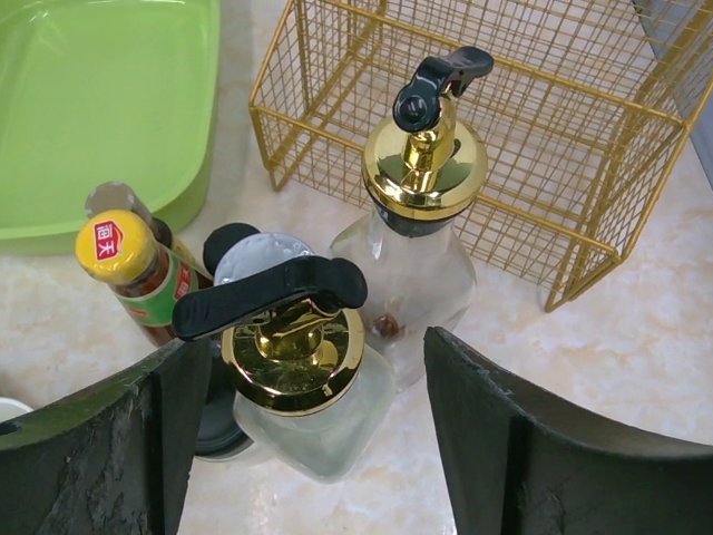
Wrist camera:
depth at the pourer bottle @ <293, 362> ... 4.3 inches
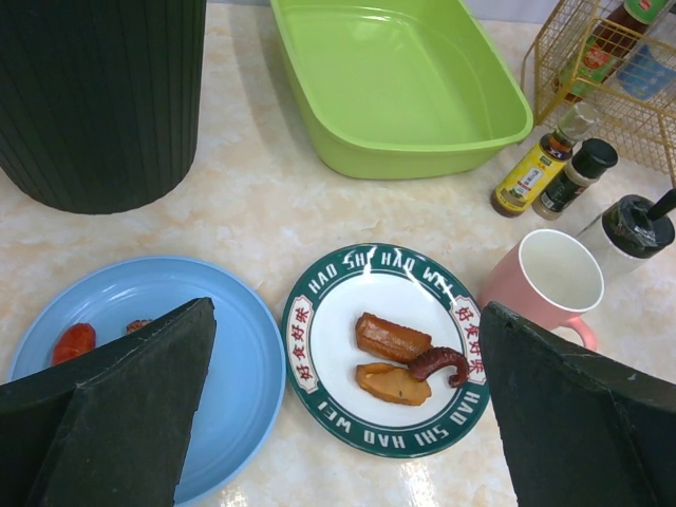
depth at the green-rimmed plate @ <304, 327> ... 16.1 inches
